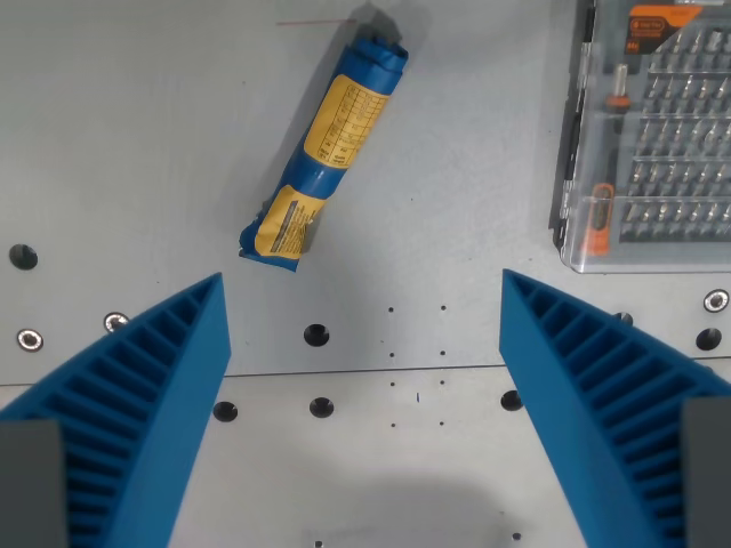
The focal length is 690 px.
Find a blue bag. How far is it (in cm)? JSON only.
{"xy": [330, 146], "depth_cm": 39.1}
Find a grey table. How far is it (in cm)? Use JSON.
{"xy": [149, 148], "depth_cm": 42.5}
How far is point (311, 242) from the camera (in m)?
0.455
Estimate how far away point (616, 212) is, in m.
0.431
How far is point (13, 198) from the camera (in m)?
0.437
